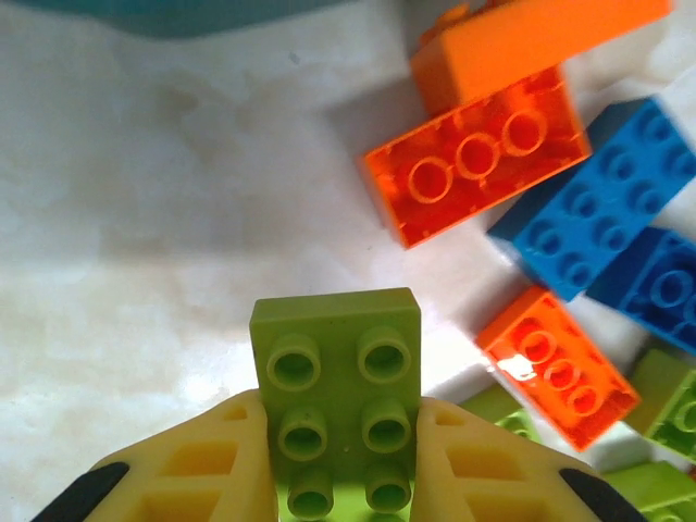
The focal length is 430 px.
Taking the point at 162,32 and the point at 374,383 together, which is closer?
the point at 374,383

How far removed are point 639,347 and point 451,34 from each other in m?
0.146

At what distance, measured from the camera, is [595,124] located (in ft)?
0.485

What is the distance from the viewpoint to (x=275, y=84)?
0.449 feet

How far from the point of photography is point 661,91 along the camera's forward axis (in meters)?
0.152

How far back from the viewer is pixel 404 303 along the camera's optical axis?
0.256ft

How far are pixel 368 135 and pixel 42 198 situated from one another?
0.353 feet

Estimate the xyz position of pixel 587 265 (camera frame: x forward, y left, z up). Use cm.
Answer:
(13.9, -8.1, 0.0)

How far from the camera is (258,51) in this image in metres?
0.134

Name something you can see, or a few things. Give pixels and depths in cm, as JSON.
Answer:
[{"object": "lime green lego", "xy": [337, 371], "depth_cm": 7.9}]

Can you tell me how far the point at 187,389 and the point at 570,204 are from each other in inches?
5.75

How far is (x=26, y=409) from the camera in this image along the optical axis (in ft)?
0.495

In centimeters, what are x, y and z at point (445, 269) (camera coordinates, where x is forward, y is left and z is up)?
(15.7, -3.8, -0.2)

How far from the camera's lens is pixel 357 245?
152mm

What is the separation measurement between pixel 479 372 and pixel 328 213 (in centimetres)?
8.6

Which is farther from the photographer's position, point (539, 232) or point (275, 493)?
point (539, 232)

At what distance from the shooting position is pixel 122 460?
6.5 cm

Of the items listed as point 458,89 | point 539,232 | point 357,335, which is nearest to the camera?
point 357,335
